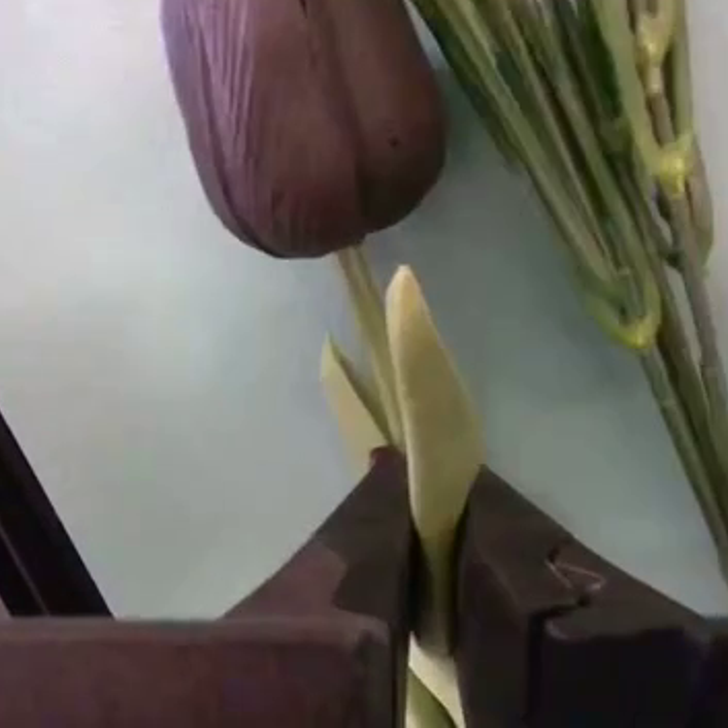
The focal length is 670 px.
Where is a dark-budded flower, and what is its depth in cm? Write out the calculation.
Position in the image: (304, 114)
Endpoints: (184, 121), (446, 121)
Size in pixels = 446 - 184 = 262 px
Real size ≈ 3.3 cm
Distance = focal length · real size / size in pixels = 670 · 3.3 / 262 = 8.4 cm
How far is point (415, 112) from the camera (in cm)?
8.2
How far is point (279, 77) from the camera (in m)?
0.078
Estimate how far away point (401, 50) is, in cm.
8.1
